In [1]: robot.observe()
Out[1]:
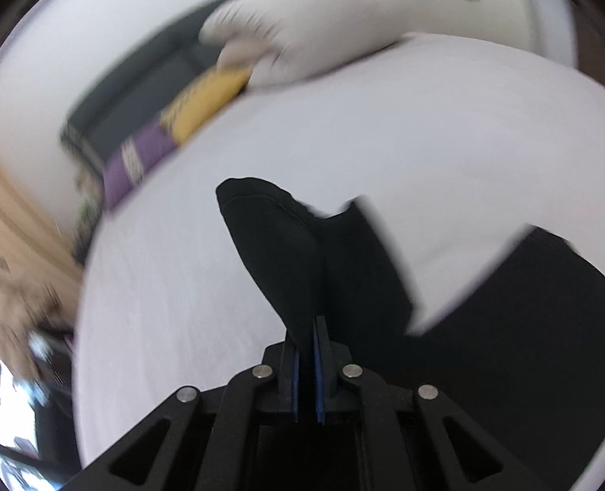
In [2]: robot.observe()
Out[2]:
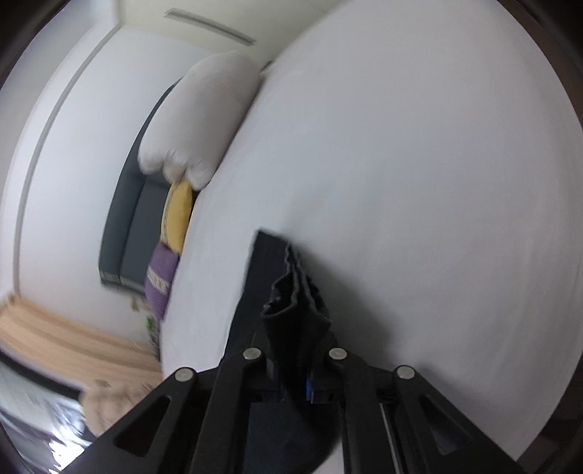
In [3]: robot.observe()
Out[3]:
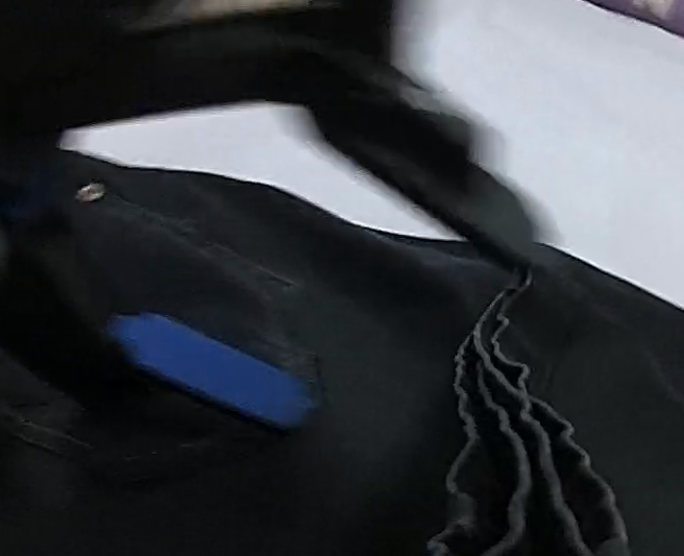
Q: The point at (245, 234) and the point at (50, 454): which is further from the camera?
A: The point at (245, 234)
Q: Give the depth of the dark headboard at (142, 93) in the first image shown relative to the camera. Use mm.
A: 1279 millimetres
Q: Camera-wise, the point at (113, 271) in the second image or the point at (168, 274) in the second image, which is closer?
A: The point at (168, 274) in the second image
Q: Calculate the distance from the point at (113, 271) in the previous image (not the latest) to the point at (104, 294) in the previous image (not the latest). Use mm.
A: 477 millimetres
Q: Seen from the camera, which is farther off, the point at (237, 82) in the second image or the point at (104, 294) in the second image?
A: The point at (104, 294) in the second image
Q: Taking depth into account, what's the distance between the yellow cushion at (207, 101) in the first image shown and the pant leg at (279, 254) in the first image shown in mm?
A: 1052 millimetres
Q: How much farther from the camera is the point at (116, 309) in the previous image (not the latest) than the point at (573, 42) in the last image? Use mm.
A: 1171 millimetres
